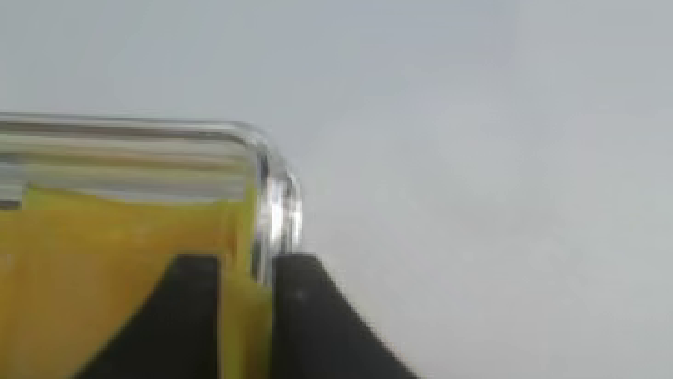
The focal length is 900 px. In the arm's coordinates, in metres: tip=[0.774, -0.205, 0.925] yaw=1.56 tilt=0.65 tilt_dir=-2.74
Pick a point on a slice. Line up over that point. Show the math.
Slice: at (50, 297)
Spot straight below the gripper: (354, 327)
Offset right in the picture: about -0.058 m
Offset up in the picture: about 0.005 m
Picture right, in the arm's axes = (cos(yaw), sin(yaw)) = (cos(1.56), sin(1.56)) = (0.011, 1.000)
Picture up, in the arm's axes = (-sin(yaw), cos(yaw)) = (-1.000, 0.011)
Move = offset right * picture right + offset up * picture up = -0.058 * (0.011, 1.000) + 0.005 * (-1.000, 0.011) = (-0.006, -0.058) m
New position = tip + move = (0.774, -0.205) + (-0.006, -0.058) = (0.768, -0.263) m
Distance to move = sqrt((-0.006)^2 + (-0.058)^2) = 0.058 m
Lined up before moving (within 0.02 m)? 0.058 >= 0.02, so no
